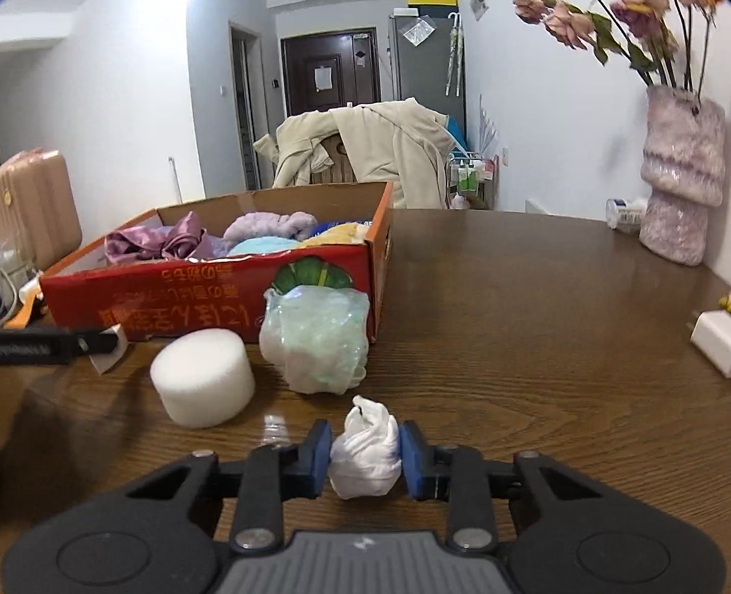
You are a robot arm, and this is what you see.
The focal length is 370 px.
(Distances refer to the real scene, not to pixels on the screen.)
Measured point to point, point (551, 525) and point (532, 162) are 142.7cm apart.
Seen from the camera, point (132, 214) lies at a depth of 271.4cm.
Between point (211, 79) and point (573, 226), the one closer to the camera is point (573, 226).
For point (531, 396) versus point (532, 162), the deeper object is point (532, 162).
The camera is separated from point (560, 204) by 100.2cm.
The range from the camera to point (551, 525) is 5.1cm.
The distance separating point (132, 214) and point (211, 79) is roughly 133.1cm.
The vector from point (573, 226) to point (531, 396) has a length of 40.8cm.
